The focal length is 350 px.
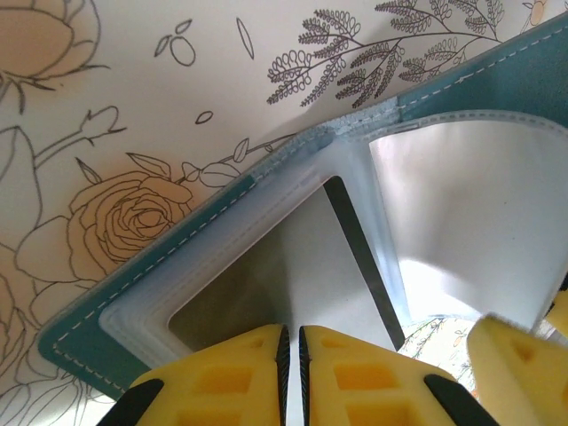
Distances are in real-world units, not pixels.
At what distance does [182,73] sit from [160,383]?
0.060 metres

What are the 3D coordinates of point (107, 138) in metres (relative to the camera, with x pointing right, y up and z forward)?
(-0.034, 0.014, 0.066)

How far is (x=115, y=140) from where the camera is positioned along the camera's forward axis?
6.7 cm

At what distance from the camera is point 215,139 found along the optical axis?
0.079m

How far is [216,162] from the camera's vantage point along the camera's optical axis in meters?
0.081

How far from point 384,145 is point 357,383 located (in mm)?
60

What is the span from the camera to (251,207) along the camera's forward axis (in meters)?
0.082

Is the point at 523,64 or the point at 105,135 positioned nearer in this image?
the point at 105,135

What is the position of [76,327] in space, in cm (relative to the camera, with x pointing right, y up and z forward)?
(-4.5, -2.4, 7.3)

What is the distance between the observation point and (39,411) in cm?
7.6

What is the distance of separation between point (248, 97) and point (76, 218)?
0.045m

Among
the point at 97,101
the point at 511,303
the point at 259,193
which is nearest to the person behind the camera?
the point at 97,101

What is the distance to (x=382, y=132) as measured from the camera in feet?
0.308

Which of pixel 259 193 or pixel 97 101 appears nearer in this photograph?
pixel 97 101

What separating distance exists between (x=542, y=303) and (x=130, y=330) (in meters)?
0.113

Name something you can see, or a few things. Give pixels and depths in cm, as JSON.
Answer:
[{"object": "card holder", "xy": [515, 75], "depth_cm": 9.5}]

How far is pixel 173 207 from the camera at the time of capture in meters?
0.078

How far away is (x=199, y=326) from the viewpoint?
8.0cm
